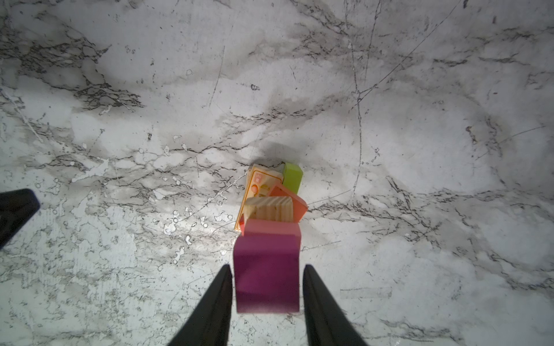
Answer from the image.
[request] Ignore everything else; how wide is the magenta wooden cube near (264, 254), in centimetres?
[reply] 2.8 centimetres
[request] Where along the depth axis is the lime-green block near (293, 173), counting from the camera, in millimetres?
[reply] 169 millimetres
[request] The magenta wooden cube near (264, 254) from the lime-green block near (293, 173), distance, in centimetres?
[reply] 9.2 centimetres
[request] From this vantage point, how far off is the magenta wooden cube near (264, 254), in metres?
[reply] 0.085 metres
